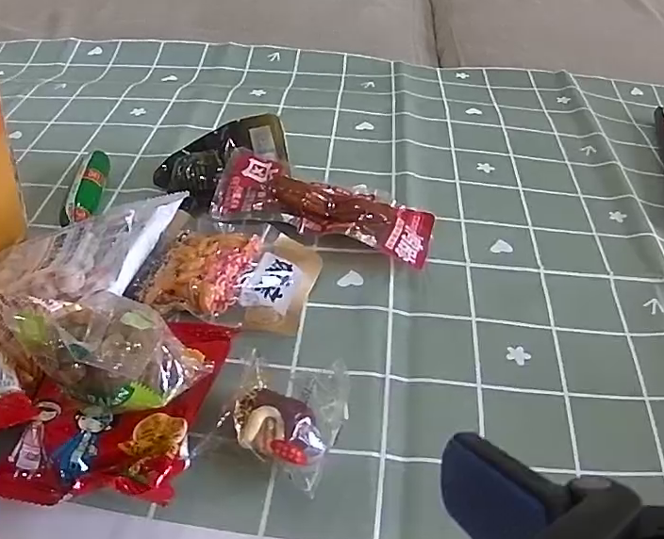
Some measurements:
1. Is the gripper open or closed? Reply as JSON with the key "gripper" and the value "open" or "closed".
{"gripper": "open"}
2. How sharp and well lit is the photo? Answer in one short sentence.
The scene is evenly lit, but the image is a little soft and grainy.
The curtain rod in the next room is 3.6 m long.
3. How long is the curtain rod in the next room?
3.6 m long
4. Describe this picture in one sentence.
Several packaged snacks lie on a green checked cloth with white hearts and flowers, with part of a dark gripper at the lower right and a beige sofa behind.
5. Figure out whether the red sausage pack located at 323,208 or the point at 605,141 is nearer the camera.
The red sausage pack located at 323,208
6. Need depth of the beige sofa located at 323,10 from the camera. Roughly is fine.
About 77 centimetres
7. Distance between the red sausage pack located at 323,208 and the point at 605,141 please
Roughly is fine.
About 29 centimetres
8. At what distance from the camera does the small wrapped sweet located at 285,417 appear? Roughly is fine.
About 29 centimetres
